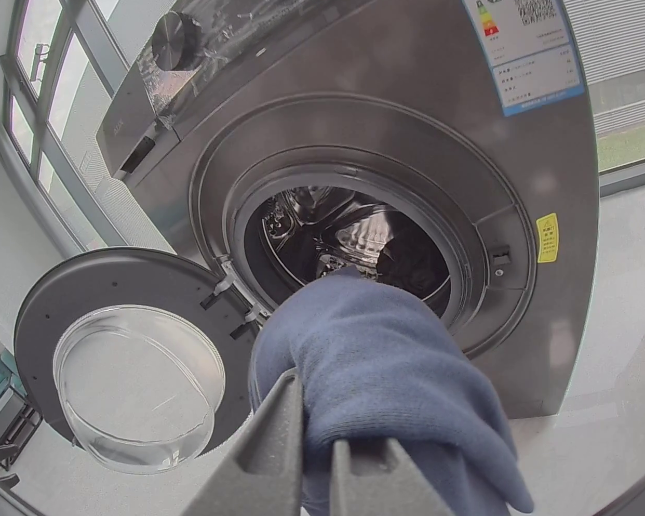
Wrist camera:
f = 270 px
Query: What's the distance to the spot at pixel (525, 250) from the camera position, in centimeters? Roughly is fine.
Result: 22 centimeters
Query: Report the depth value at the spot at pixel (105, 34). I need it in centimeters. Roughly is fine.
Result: 87 centimeters
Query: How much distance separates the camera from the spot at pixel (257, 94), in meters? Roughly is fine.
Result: 0.21 meters
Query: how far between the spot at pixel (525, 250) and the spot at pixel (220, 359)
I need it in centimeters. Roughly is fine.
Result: 46 centimeters
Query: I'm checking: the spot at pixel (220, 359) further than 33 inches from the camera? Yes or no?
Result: No
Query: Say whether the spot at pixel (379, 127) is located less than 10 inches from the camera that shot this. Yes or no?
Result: Yes
